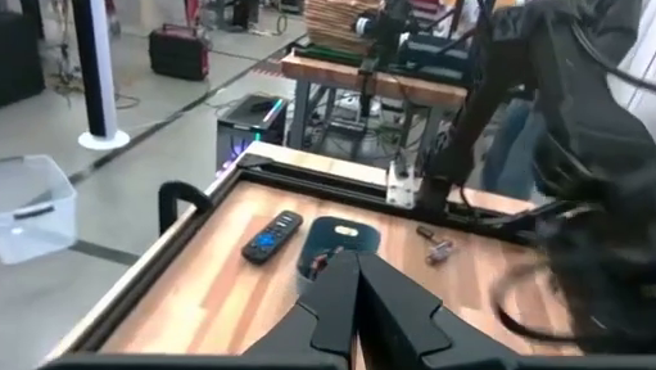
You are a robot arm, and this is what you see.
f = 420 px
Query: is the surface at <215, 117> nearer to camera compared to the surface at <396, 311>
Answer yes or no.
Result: no
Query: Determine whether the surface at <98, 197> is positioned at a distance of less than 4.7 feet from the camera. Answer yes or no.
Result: no
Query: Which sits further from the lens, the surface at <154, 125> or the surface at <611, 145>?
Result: The surface at <154, 125> sits farther back.
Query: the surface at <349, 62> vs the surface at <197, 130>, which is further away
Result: The surface at <197, 130>.
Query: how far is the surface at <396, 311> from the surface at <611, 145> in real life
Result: About 1.0 feet.
